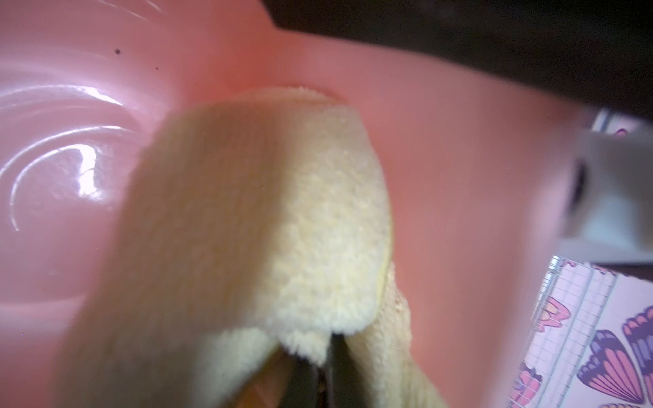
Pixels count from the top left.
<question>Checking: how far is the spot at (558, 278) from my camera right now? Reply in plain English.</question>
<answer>Looking through the camera, the spot at (558, 278) is about 45.4 centimeters away.</answer>
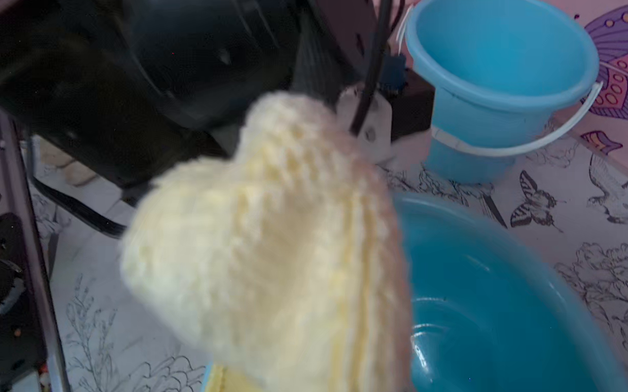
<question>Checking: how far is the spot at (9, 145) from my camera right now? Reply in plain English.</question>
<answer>Looking through the camera, the spot at (9, 145) is about 56.6 centimeters away.</answer>
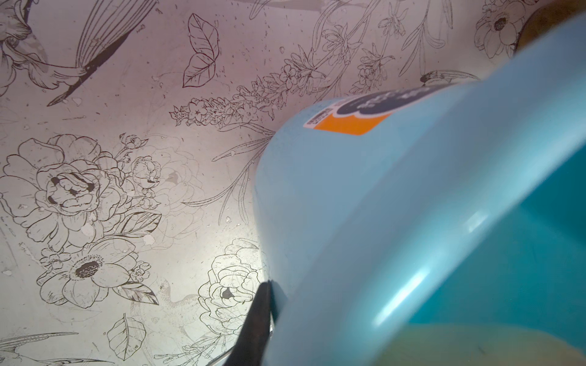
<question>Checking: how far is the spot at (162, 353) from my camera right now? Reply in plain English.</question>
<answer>Looking through the camera, the spot at (162, 353) is about 25.7 centimeters away.</answer>
